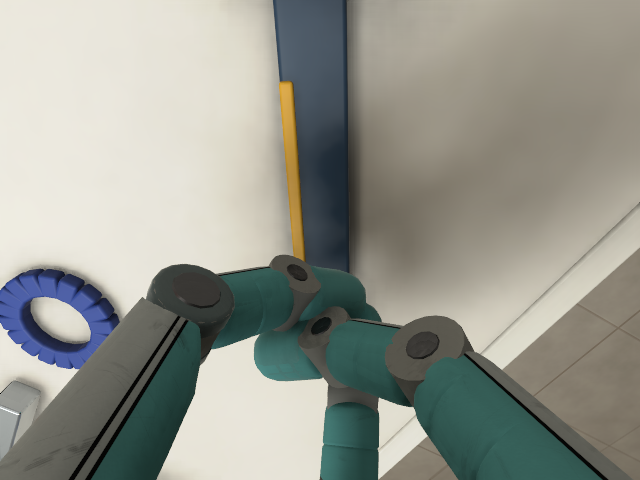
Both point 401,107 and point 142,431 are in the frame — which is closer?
point 142,431

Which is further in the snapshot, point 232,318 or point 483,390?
point 232,318

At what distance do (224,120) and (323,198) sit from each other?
0.186 ft

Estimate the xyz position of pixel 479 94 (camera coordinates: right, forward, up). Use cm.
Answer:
(6.7, 15.9, 6.1)

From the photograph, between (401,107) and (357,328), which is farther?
(401,107)

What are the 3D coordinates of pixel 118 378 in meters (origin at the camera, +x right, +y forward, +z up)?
(-0.037, 0.071, -0.026)

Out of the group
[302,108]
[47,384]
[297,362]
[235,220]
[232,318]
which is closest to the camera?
[232,318]

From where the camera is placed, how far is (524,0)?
0.471ft

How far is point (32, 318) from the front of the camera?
232mm

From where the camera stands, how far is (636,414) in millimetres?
1198

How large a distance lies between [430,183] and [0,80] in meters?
0.200

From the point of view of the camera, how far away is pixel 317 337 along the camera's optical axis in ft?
0.412

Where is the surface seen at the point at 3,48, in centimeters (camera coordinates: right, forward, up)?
(-13.7, 16.5, 8.3)

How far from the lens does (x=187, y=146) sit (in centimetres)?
17.9

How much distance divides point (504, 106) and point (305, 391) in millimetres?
196

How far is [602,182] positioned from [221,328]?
0.176 meters

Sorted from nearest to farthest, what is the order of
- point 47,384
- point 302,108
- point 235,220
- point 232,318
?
point 232,318, point 302,108, point 235,220, point 47,384

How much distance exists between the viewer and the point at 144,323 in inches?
3.32

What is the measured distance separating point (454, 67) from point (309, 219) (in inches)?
3.51

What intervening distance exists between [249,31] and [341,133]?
5.5 cm

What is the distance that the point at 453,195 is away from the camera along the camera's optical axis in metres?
0.180

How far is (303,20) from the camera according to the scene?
0.145 m

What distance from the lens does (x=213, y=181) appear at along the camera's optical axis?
186 mm
